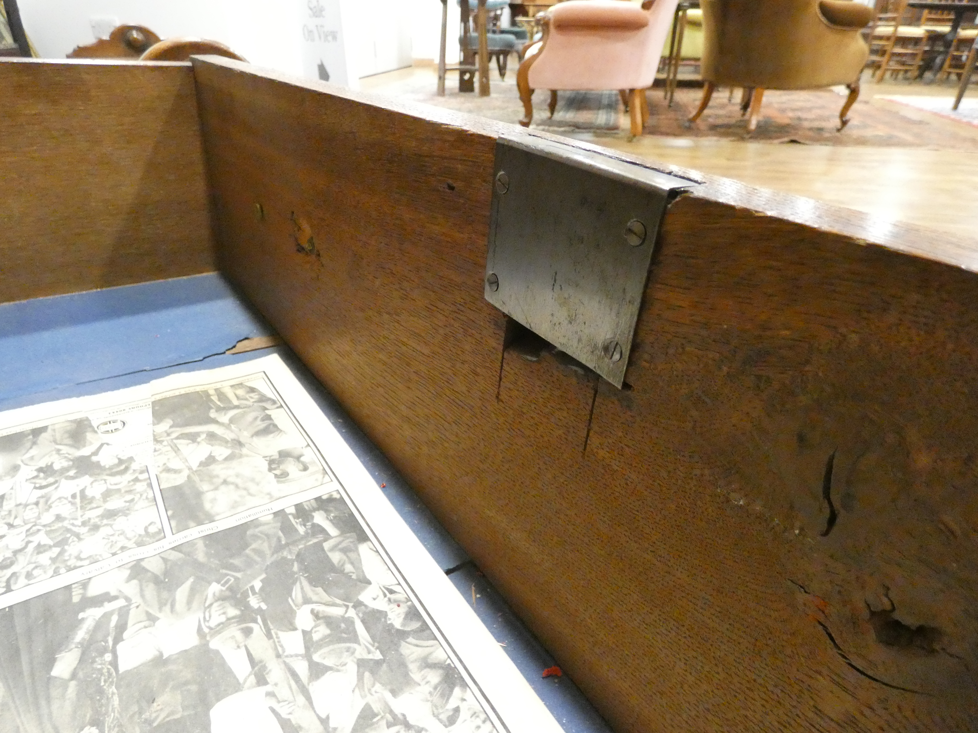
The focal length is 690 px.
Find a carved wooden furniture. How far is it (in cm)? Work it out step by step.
Pixel: (150, 47)
Edge pixels: (68, 55), (244, 59)
Apparent size = √((244 − 68)² + (59 − 55)²) = 176 px
Real size ≈ 33.7 cm
Depth = focal length × real size / apparent size = 690 × 33.7 / 176 = 132.1 cm
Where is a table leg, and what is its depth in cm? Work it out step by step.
Pixel: (677, 57)
Edge pixels: (669, 105), (684, 7)
Apparent size = √((684 − 669)² + (105 − 7)²) = 99 px
Real size ≈ 43.1 cm
Depth = focal length × real size / apparent size = 690 × 43.1 / 99 = 300.4 cm
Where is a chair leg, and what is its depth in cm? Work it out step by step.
Pixel: (526, 86)
Edge pixels: (525, 126), (527, 48)
Apparent size = √((527 − 525)² + (126 − 48)²) = 78 px
Real size ≈ 23.3 cm
Depth = focal length × real size / apparent size = 690 × 23.3 / 78 = 206.1 cm
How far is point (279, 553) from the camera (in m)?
0.71
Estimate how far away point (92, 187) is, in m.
1.01
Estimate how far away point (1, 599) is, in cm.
66.9
